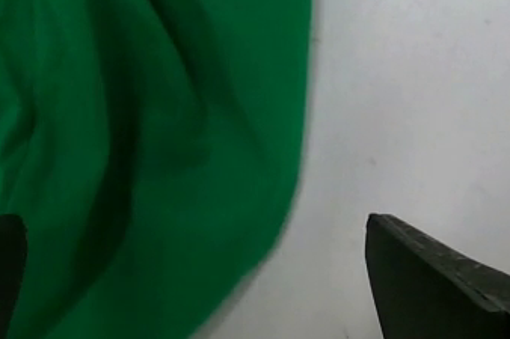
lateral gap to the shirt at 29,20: 4.8 cm to the left
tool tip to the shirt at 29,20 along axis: 6.1 cm
